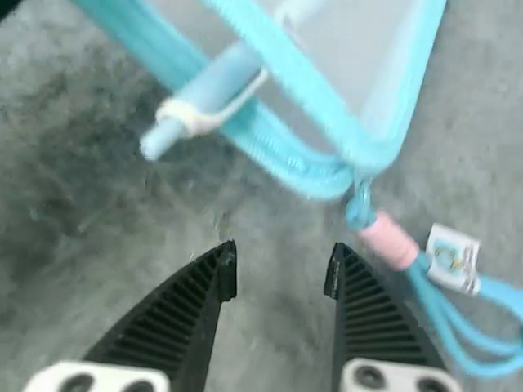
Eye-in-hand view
How wide is the tag from the gripper's point of view? Use cm. Roughly is fine. Tell me briefly. -> The span of the tag from edge to edge is 3 centimetres.
camera to the tag distance pls
Use cm. Roughly is fine. Tell me briefly. -> The range from the camera to the tag is 20 centimetres.
